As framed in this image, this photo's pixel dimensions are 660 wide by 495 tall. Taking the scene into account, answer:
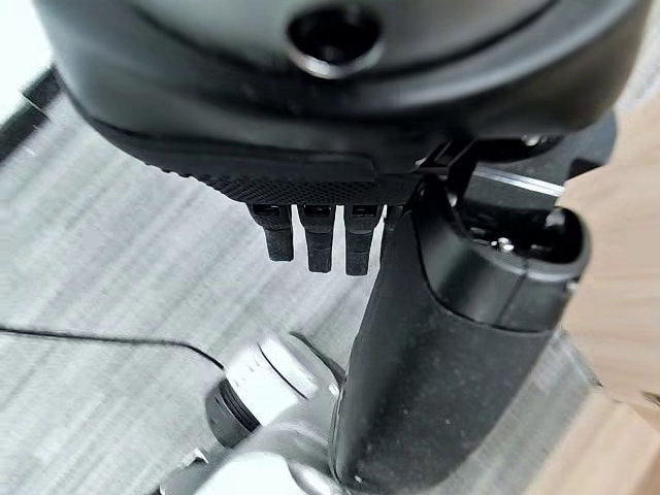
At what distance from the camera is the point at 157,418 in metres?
0.529

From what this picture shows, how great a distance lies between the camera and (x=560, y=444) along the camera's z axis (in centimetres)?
55.2

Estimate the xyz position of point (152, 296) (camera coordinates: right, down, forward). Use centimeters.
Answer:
(-33.6, 6.3, 54.4)

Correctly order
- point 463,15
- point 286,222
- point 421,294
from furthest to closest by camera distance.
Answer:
point 286,222, point 421,294, point 463,15

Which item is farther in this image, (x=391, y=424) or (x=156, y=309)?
(x=156, y=309)

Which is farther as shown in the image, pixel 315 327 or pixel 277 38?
pixel 315 327

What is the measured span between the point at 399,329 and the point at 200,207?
0.575 metres

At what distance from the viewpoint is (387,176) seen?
7.5 centimetres

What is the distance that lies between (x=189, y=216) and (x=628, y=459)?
0.858 meters

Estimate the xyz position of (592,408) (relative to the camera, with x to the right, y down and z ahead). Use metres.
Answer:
(0.439, 0.263, 0.549)

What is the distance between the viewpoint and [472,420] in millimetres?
68

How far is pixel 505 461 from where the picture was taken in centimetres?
56.1

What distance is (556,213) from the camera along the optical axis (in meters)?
0.064

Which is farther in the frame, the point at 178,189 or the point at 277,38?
the point at 178,189

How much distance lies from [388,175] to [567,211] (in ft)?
0.125

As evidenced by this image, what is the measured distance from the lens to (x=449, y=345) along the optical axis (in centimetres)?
6.1

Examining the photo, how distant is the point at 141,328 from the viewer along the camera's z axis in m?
0.539

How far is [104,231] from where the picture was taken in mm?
547

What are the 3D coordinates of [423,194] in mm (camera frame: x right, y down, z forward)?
(16, -14, 65)

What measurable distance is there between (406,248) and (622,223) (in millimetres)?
410

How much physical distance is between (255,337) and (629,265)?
54.1cm

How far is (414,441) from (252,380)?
0.223 meters

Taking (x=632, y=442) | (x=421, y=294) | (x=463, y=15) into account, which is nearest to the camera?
(x=463, y=15)
